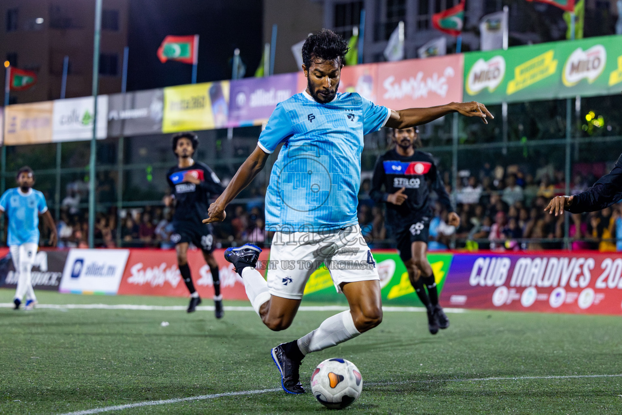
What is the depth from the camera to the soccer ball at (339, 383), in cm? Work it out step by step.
Opposite edges: (310, 383), (362, 383)
Physical span across the line of sight ≈ 29.7 cm
Span in the image = 362 − 310 = 52 px
Focal length ≈ 750 px
Distance = focal length × physical span ÷ span in the image = 750 × 29.7 ÷ 52 = 428.4 cm
